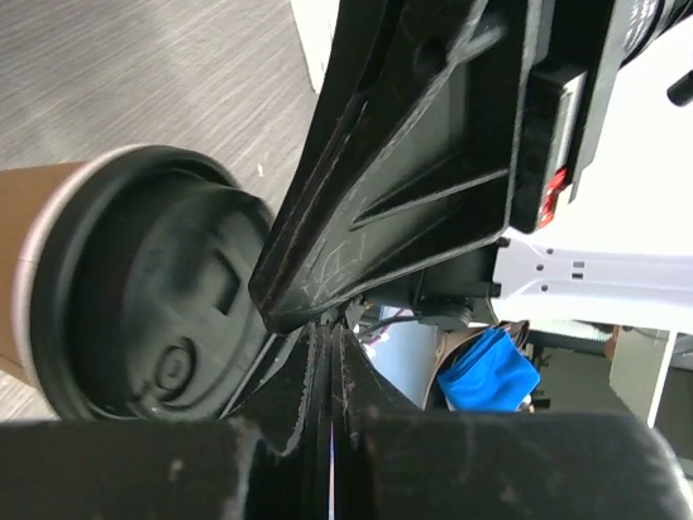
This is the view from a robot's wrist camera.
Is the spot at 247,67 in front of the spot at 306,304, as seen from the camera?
no
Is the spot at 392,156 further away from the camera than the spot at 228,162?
no
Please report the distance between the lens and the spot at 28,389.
The range from the camera to the spot at 28,389 is 210 millimeters.
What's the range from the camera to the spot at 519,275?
The spot at 519,275 sits 426 millimeters from the camera.
